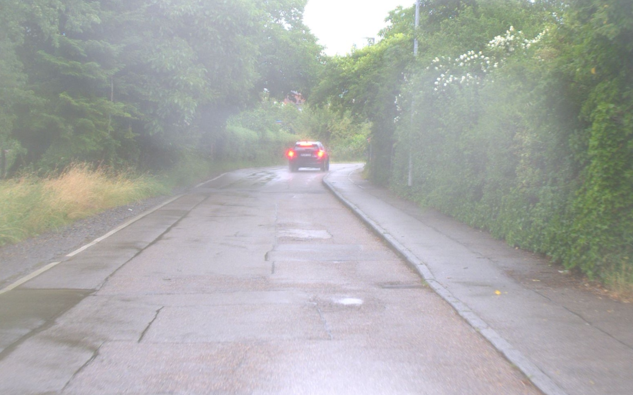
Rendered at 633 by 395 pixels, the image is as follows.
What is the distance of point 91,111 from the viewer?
125 ft

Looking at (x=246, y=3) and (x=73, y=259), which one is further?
(x=246, y=3)

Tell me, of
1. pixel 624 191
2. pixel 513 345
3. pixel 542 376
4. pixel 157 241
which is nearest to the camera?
pixel 542 376

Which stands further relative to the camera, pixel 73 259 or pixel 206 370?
pixel 73 259

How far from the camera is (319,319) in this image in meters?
12.5

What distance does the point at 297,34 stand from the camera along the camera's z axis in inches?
2337

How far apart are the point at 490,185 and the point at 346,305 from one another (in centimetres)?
1154

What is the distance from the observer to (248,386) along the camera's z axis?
911cm

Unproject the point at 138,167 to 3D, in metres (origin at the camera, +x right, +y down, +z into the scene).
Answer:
(-5.08, -0.85, 40.16)

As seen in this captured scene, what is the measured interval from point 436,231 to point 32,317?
1112 centimetres

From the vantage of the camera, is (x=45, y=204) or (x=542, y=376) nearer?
(x=542, y=376)

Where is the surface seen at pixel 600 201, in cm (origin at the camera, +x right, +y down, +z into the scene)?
(309, 4, 1537)

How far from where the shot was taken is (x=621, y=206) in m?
15.0

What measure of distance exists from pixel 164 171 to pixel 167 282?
97.6 ft

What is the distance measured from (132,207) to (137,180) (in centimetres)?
725

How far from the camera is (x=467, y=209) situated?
27.0 meters

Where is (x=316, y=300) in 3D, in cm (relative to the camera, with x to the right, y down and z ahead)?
(0, 102, 1405)

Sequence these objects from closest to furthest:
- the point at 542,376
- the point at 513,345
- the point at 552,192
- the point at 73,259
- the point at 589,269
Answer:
the point at 542,376, the point at 513,345, the point at 589,269, the point at 552,192, the point at 73,259

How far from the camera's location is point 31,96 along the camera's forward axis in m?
32.8

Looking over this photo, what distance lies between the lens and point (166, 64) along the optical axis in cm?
4025

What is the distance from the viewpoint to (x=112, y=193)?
32.5m

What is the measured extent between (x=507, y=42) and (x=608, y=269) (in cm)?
1183

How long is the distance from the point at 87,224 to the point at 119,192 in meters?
5.88
